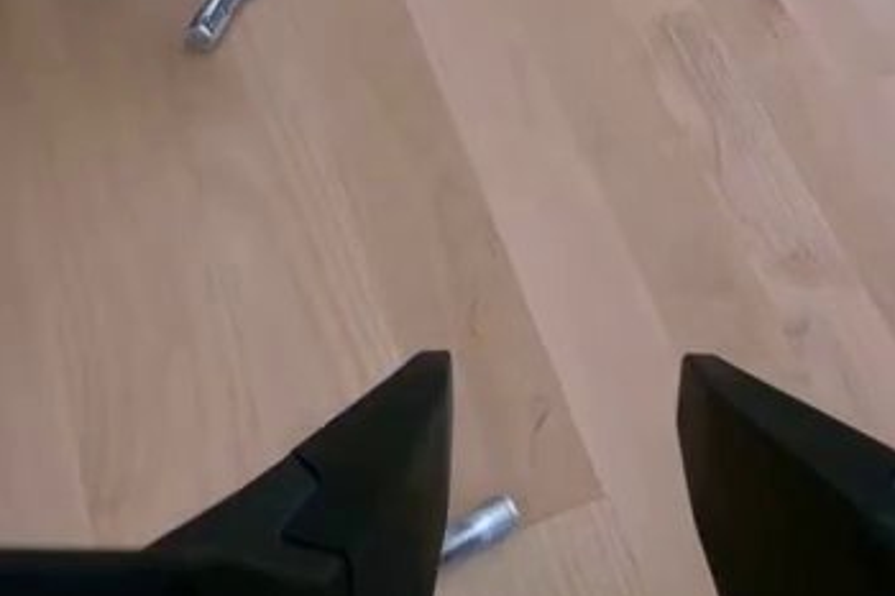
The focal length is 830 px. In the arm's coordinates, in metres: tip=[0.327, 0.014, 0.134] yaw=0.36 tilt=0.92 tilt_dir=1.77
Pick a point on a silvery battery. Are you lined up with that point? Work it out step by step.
Silvery battery: pixel (476, 525)
Spot straight below the gripper: (420, 567)
Gap right in the picture ≈ 0.015 m
Gap up in the picture ≈ 0.012 m
Picture right, in the arm's axes = (cos(yaw), sin(yaw)) = (cos(0.36), sin(0.36)) = (0.936, 0.352)
Picture up, in the arm's axes = (-sin(yaw), cos(yaw)) = (-0.352, 0.936)
Move = gap right × picture right + gap up × picture up = 0.015 × (0.936, 0.352) + 0.012 × (-0.352, 0.936) = (0.010, 0.017) m
New position = tip + move = (0.327, 0.014) + (0.010, 0.017) = (0.337, 0.031) m
Distance to move = √(0.010² + 0.017²) = 0.01972 m
Lined up (within 0.02 m)? 0.01972 < 0.02, so yes
